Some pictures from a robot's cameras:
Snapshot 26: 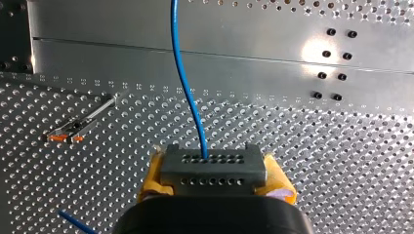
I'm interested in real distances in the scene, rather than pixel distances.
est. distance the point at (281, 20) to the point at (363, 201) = 33 centimeters
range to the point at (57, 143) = 46 centimeters
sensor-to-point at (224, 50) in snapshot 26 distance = 42 centimeters
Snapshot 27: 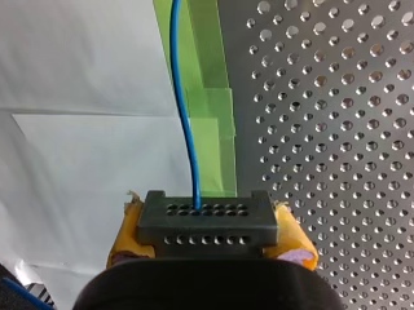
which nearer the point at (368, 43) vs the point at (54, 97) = the point at (368, 43)
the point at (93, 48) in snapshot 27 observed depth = 35 centimeters
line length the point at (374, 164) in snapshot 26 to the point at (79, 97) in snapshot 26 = 47 centimeters
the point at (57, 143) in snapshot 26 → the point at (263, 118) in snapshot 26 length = 32 centimeters
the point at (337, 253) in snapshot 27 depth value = 40 centimeters
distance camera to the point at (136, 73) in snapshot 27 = 35 centimeters
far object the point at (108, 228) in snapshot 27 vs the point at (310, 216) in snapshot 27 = the point at (108, 228) in snapshot 27
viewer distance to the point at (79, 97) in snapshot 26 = 44 centimeters
